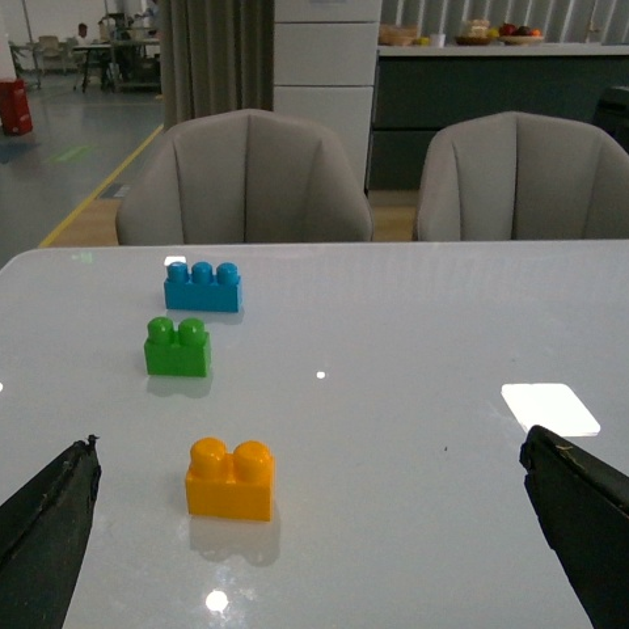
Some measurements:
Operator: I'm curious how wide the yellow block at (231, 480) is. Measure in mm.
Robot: Approximately 63 mm.
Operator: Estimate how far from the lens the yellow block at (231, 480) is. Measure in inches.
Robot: Approximately 15 in.
